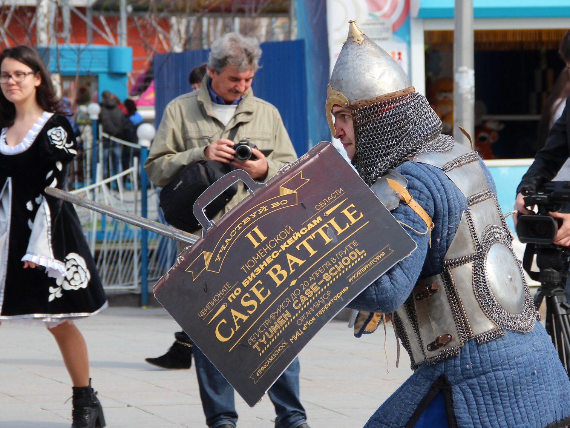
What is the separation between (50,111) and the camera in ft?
34.0

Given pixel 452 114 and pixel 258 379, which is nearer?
pixel 258 379

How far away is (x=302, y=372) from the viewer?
1384cm

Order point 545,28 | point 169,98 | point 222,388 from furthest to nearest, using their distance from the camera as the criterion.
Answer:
point 169,98 → point 545,28 → point 222,388

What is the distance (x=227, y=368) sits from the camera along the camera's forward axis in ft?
15.9

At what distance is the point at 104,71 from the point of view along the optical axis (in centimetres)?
3574

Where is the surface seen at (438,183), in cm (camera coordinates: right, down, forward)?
(37, -7, 501)

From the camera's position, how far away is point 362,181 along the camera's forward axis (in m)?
4.83

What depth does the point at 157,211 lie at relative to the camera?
67.3 ft

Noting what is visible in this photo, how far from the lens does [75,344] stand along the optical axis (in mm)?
10273

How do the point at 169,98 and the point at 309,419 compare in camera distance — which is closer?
the point at 309,419

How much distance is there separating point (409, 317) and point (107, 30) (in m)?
32.5

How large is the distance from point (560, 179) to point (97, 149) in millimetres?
13818

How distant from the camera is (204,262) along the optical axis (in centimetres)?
489

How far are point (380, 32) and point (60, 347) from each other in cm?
946

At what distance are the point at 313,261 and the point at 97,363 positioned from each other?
981 centimetres

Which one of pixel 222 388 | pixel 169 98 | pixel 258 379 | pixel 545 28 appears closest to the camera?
pixel 258 379

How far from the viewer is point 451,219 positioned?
5.02m

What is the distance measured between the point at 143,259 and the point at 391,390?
7.91 m

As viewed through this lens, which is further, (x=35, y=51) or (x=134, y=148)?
(x=134, y=148)

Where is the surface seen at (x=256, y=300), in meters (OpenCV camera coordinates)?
(-0.07, 0.20, 4.81)

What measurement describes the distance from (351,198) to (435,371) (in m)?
0.58

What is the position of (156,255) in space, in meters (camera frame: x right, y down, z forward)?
(-1.28, 0.41, 20.65)
